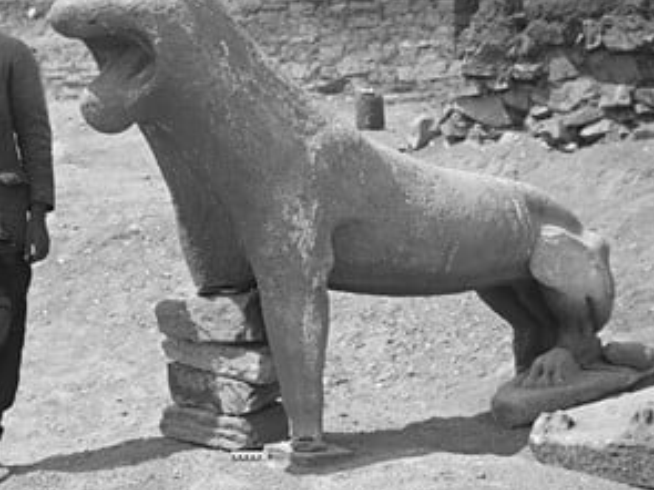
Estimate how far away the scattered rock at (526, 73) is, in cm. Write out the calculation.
Opposite edges: (509, 72), (545, 71)
Actual size ≈ 29.6 cm
Apparent size = √((545 - 509)² + (72 - 71)²) = 36 px
Focal length ≈ 1240 px
Depth = focal length · actual size / apparent size = 1240 · 29.6 / 36 = 1019.6 cm
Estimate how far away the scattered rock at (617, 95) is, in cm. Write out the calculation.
Opposite edges: (599, 96), (632, 96)
Actual size ≈ 25.8 cm
Apparent size = 632 - 599 = 33 px
Depth = focal length · actual size / apparent size = 1240 · 25.8 / 33 = 969.5 cm
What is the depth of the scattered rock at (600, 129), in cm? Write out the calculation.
Opposite edges: (580, 138), (615, 123)
Actual size ≈ 29.3 cm
Apparent size = √((615 - 580)² + (138 - 123)²) = 38 px
Depth = focal length · actual size / apparent size = 1240 · 29.3 / 38 = 956.1 cm
